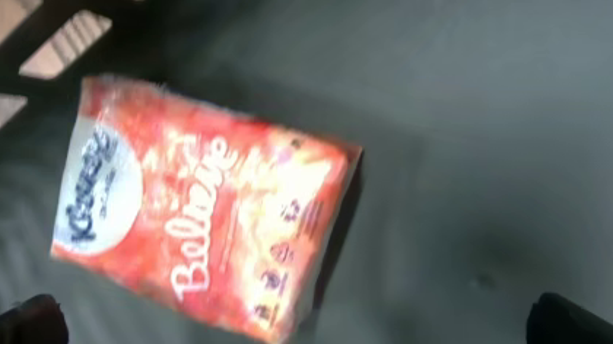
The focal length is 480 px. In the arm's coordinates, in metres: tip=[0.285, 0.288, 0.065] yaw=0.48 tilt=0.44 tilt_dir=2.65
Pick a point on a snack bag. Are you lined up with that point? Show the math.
Snack bag: at (202, 188)
Going straight down, the gripper lands at: (341, 249)
Error right in the image ~ -0.031 m
Error up in the image ~ 0.022 m
Image right, in the arm's axes = (cos(yaw), sin(yaw)) = (cos(0.48), sin(0.48)) = (0.887, 0.462)
Image up, in the arm's axes = (-sin(yaw), cos(yaw)) = (-0.462, 0.887)
Move = error right * image right + error up * image up = -0.031 * (0.887, 0.462) + 0.022 * (-0.462, 0.887) = (-0.038, 0.005) m
Target = tip + move = (0.285, 0.288) + (-0.038, 0.005) = (0.247, 0.293) m
Distance to move = sqrt((-0.038)**2 + 0.005**2) = 0.038 m
Lined up (within 0.02 m)? 0.038 >= 0.02, so no
